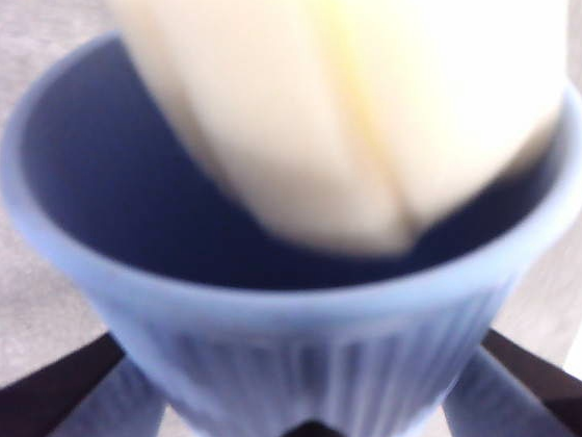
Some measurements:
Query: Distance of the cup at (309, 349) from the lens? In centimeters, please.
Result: 5.7 cm
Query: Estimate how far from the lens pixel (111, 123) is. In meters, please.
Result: 0.091 m
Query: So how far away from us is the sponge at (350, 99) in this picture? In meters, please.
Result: 0.093 m
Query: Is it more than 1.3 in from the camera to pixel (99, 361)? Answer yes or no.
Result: Yes
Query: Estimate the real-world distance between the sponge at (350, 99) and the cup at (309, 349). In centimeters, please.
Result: 5.4 cm
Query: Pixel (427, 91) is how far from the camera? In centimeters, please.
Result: 9.2 cm
